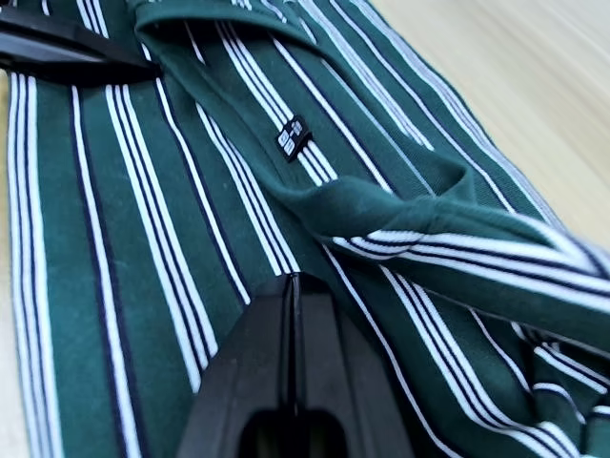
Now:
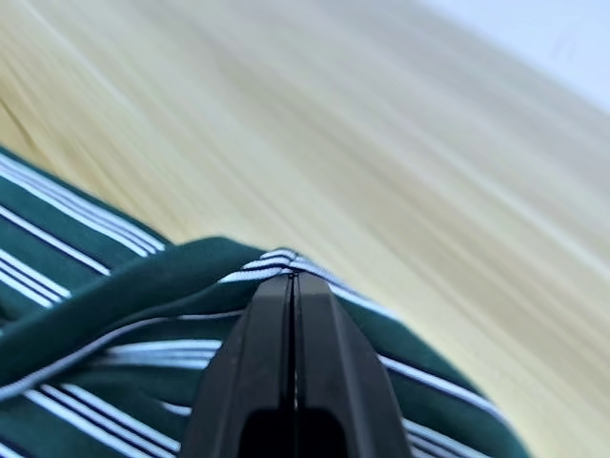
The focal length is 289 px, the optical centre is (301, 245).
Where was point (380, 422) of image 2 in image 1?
on the gripper
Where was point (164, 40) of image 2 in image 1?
out of view
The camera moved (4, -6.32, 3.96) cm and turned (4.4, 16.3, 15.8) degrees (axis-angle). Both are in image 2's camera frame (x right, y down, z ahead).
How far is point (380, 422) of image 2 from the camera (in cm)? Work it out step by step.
Match in image 1: it moves with the camera, so can't triangulate
Depth by eye ≈ 5.4 cm
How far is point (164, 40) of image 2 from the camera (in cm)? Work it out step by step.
Match in image 1: out of view, so can't triangulate
Depth by eye ≈ 23.2 cm
